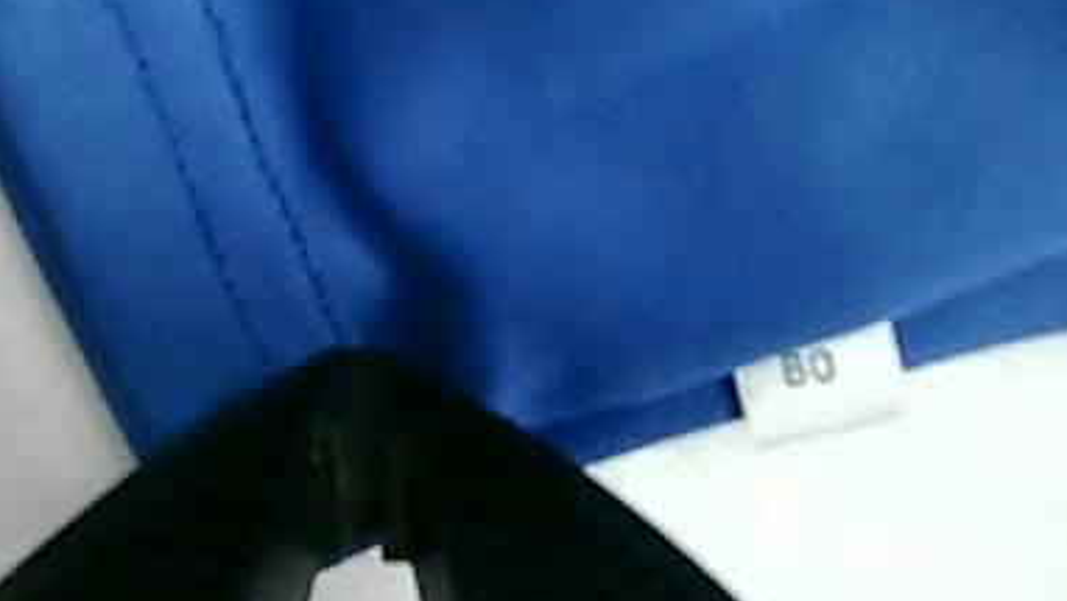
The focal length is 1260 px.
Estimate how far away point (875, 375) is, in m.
0.115
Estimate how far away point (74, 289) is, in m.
0.120
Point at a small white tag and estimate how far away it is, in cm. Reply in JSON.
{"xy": [811, 373], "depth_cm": 11.6}
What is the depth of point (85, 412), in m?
0.124
